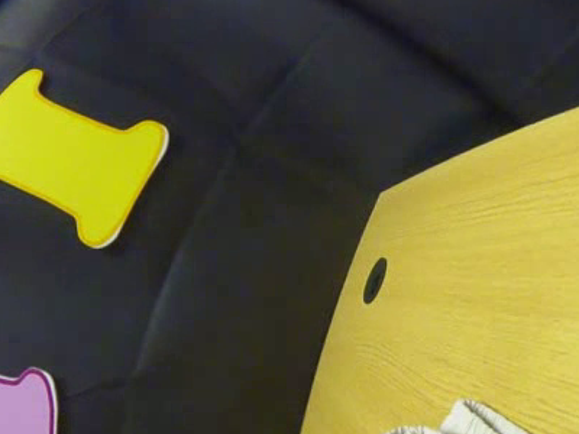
Which is closer to the camera if you compare the spot at pixel (x=284, y=61) and the spot at pixel (x=180, y=411)? the spot at pixel (x=180, y=411)
How far is the spot at pixel (x=157, y=368) from where the picture was taken? Round it. 22in
How far is the spot at pixel (x=430, y=303) from me, looking through this camera? Round it. 13in
So how far away from us is the spot at pixel (x=256, y=106) in this picture? Round it. 25in
Which lies at a shorter distance from the camera: the spot at pixel (x=262, y=61) or the spot at pixel (x=177, y=368)? the spot at pixel (x=177, y=368)
